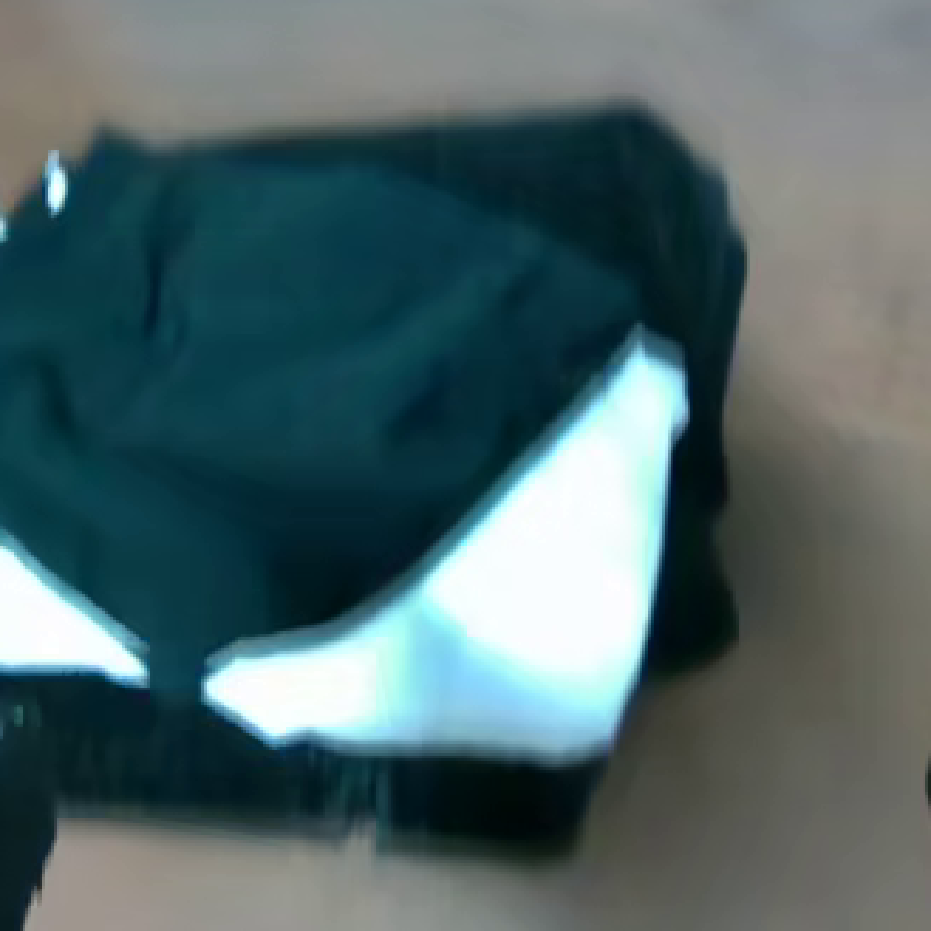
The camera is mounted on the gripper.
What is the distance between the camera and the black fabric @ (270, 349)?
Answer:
Roughly 202 mm.
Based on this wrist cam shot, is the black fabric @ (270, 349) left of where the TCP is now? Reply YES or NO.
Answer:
YES.
